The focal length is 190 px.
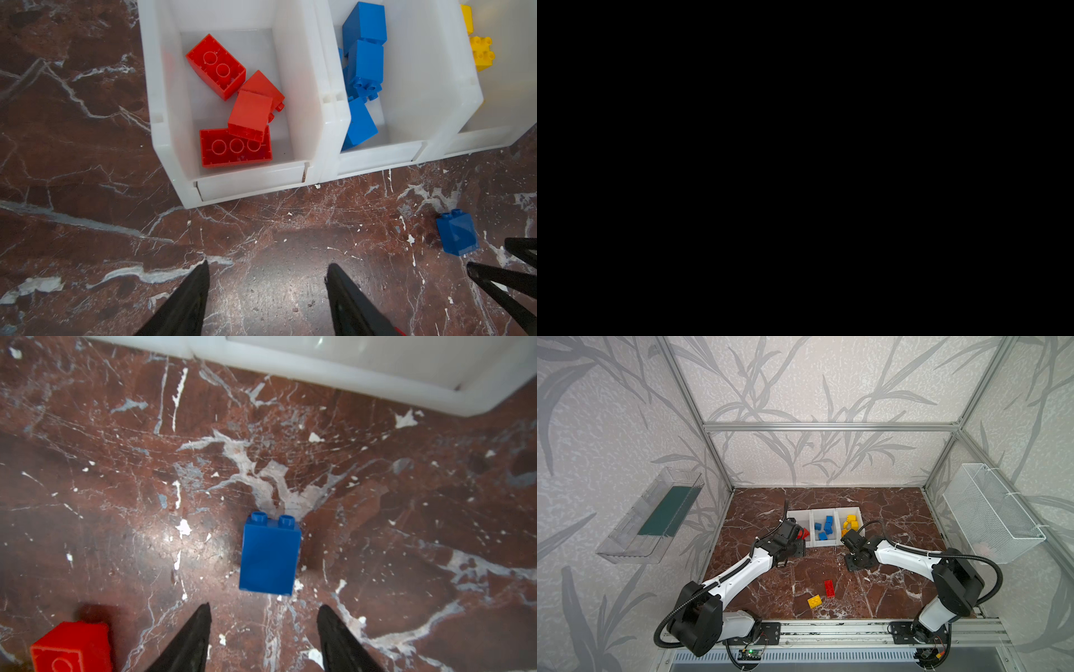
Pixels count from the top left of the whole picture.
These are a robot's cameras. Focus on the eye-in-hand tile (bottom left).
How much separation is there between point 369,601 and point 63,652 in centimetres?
20.0

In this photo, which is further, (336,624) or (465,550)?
(465,550)

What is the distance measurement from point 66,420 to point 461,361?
0.19 metres

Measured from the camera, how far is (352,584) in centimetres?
12.5

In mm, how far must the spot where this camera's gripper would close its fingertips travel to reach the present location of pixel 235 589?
38

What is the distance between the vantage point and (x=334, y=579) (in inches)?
4.90

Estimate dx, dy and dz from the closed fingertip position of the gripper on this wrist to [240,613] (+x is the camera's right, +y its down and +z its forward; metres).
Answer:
(-0.017, 0.020, 0.037)

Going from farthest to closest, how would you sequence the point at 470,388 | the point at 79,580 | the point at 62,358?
the point at 79,580, the point at 62,358, the point at 470,388

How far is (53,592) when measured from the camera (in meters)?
0.13

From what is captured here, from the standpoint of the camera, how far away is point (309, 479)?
11.2cm

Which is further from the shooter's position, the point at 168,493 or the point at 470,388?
the point at 168,493

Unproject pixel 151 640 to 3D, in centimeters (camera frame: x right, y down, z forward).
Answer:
(-8.2, 9.3, 13.9)

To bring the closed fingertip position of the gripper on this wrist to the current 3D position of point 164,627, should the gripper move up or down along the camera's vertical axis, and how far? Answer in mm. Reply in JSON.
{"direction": "down", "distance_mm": 32}

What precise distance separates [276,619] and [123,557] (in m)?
0.11

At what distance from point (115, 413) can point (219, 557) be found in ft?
0.33

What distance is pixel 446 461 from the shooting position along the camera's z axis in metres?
0.11

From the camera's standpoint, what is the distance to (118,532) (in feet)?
0.40

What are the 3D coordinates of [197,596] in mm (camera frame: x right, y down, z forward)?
(-45, 59, 130)

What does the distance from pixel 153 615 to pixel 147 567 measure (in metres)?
0.04

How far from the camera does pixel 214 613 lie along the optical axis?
0.13 meters

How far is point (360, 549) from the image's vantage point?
0.393ft

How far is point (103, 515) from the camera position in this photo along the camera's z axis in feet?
0.40

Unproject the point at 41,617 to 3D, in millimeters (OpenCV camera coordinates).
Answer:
(-164, 78, 139)

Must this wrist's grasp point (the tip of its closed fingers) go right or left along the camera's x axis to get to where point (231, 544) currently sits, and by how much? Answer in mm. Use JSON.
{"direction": "left", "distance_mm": 21}

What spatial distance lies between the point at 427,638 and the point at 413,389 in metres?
0.15

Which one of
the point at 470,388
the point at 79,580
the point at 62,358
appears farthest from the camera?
the point at 79,580
